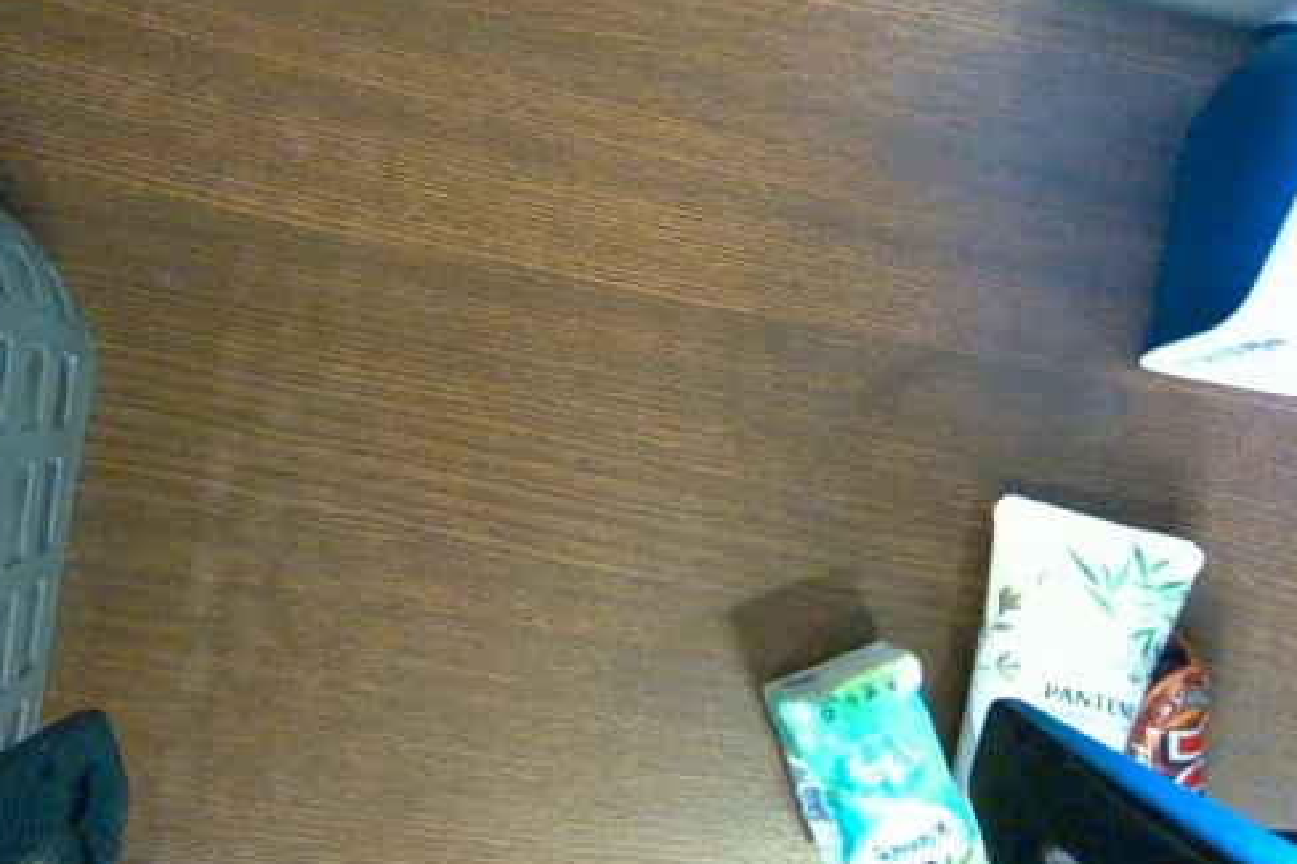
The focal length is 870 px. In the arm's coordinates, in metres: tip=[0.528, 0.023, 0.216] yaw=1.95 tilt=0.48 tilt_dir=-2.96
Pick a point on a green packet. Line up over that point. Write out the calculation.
Green packet: at (886, 809)
Where the gripper would land: (489, 545)
Error right in the picture ≈ 0.137 m
Error up in the picture ≈ -0.088 m
Picture right, in the arm's axes = (cos(yaw), sin(yaw)) = (cos(1.95), sin(1.95)) = (-0.370, 0.929)
Picture up, in the arm's axes = (-sin(yaw), cos(yaw)) = (-0.929, -0.370)
Move = error right × picture right + error up × picture up = 0.137 × (-0.370, 0.929) + (-0.088) × (-0.929, -0.370) = (0.031, 0.160) m
Goal = tip + move = (0.528, 0.023) + (0.031, 0.160) = (0.559, 0.183) m
Distance to move = √(0.031² + 0.160²) = 0.163 m
Lined up to begin with (within 0.02 m)? 0.163 ≥ 0.02, so no
